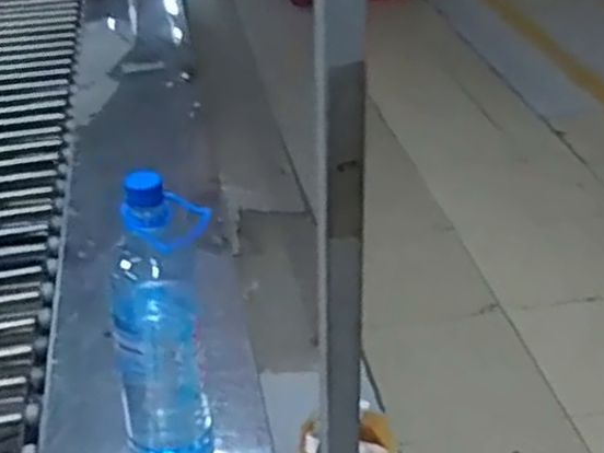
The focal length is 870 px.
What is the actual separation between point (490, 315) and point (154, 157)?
997 millimetres

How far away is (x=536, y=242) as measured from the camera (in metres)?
2.37

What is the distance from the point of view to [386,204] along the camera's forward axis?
2.46m

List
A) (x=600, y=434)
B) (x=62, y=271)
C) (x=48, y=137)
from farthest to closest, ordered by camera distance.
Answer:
(x=600, y=434), (x=48, y=137), (x=62, y=271)

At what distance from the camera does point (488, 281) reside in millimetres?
2259

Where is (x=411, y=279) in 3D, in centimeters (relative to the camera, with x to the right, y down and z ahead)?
(28.3, 13.7, 222.9)

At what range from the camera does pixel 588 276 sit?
2237 mm

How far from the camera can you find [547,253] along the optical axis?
2.33 meters

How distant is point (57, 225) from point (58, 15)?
114.5 cm

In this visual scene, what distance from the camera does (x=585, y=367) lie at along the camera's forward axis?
2004 millimetres

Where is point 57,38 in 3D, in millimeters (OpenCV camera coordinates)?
(-568, -436, 2034)

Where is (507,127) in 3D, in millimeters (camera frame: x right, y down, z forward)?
(653, -315, 2741)

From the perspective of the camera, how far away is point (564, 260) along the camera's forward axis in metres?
2.31

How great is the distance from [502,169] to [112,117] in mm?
1422

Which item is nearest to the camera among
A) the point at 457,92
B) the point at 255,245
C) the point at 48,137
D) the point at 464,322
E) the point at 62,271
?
the point at 62,271

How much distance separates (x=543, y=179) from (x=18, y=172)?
1615mm

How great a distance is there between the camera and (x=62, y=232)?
1.21 m

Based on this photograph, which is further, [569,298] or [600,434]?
[569,298]

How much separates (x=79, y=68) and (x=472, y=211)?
121.0cm

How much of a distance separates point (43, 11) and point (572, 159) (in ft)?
5.15

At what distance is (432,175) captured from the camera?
8.482ft

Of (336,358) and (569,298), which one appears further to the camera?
(569,298)

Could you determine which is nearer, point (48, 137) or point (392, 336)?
point (48, 137)
